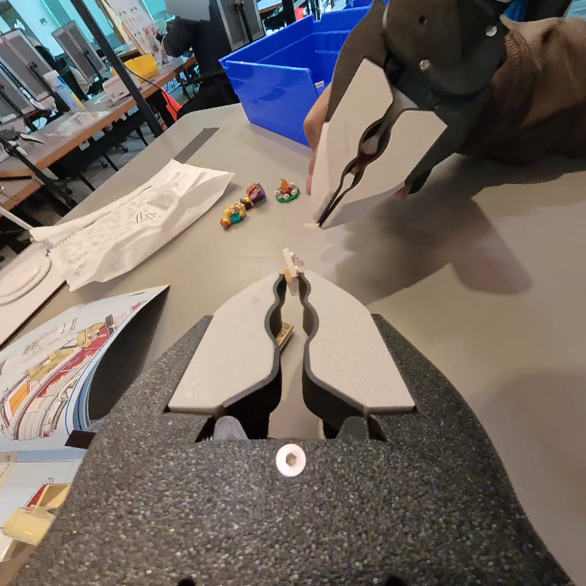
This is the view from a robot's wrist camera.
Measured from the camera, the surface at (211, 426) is 6.1 cm away.
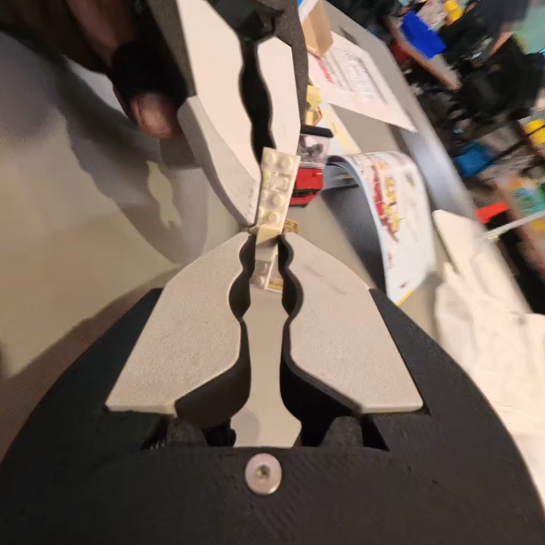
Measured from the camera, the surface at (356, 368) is 7.3 cm away.
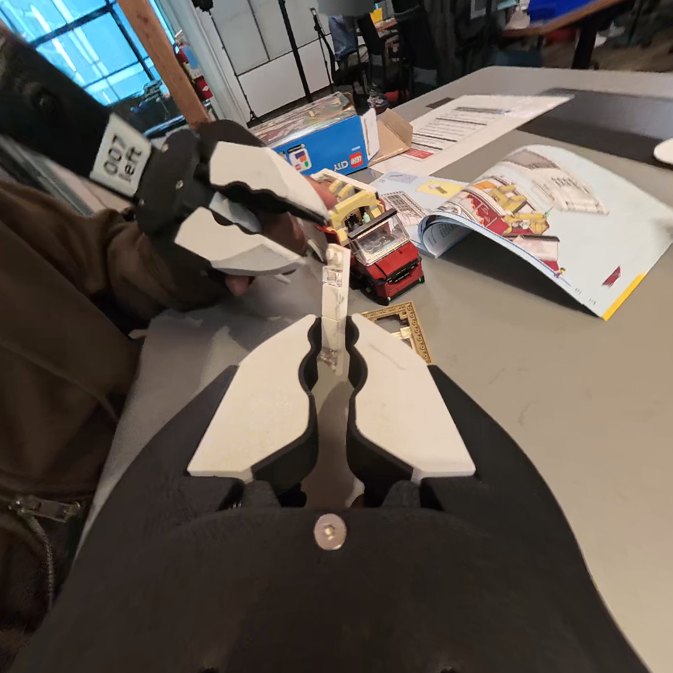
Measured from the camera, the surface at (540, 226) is 21.8 cm away.
